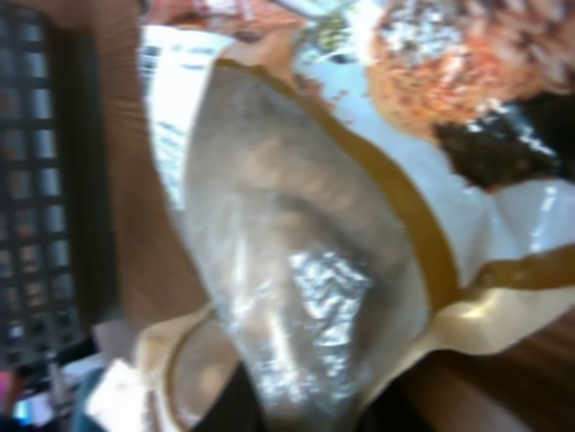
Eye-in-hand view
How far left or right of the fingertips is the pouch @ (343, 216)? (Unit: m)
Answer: Looks like 0.003 meters right.
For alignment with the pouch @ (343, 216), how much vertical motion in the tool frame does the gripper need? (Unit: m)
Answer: Move 0.041 meters up.
